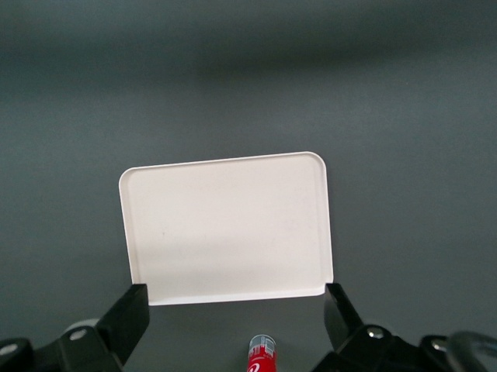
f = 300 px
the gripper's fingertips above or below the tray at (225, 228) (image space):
below
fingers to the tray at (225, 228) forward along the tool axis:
40.0 cm
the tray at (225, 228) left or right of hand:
left
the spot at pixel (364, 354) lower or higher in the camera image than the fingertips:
lower
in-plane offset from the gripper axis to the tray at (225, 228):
left 4.2 cm and down 7.7 cm
